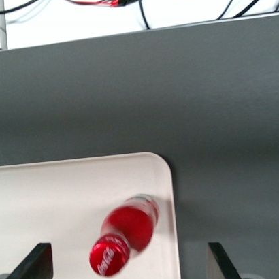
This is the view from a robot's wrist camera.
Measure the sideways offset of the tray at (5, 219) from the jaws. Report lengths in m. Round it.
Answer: From here, 0.20 meters left.
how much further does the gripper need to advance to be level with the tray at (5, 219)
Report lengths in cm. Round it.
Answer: Roughly 22 centimeters.
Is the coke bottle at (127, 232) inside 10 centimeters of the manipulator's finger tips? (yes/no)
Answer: Yes
